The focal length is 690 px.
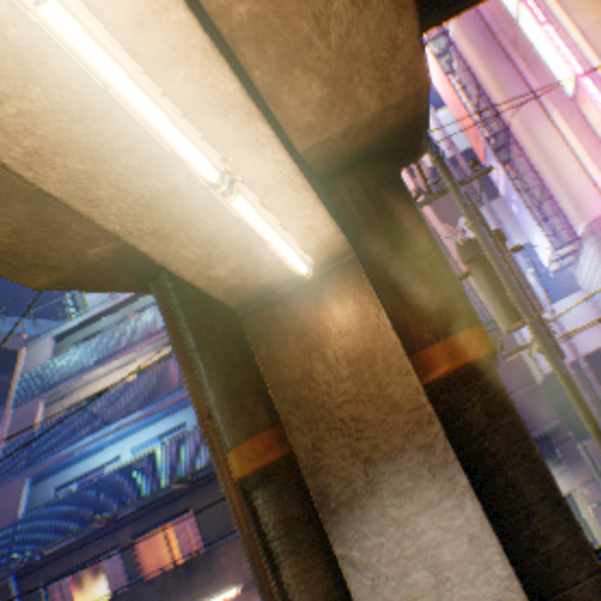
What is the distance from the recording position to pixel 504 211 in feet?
85.6

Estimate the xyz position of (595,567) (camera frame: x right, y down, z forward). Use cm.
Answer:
(292, 259, 685)

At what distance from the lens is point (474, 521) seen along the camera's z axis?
6.81 m

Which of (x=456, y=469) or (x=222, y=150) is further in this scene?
(x=456, y=469)

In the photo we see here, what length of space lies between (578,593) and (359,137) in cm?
500

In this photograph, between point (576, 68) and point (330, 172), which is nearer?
point (330, 172)

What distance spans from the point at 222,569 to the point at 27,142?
1789 centimetres

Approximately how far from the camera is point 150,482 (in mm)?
21673

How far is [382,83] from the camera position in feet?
20.2

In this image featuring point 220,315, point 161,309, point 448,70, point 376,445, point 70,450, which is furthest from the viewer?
point 448,70

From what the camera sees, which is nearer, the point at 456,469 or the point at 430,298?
the point at 456,469

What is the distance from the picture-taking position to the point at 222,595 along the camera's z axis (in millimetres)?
20418

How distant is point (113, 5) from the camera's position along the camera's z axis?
3541 millimetres

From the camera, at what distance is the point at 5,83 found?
3.76m

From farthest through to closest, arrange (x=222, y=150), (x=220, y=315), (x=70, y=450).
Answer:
(x=70, y=450) → (x=220, y=315) → (x=222, y=150)

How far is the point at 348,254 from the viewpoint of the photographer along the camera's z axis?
782 cm

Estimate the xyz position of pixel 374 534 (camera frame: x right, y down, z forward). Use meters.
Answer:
(0.76, 2.29, 7.06)

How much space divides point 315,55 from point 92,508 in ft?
64.2

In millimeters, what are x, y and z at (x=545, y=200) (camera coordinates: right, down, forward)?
(8507, -3486, 23122)

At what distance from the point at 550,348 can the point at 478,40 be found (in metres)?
15.9

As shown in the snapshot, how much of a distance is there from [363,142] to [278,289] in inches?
75.2

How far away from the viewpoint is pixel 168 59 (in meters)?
4.03

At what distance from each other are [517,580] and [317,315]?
129 inches
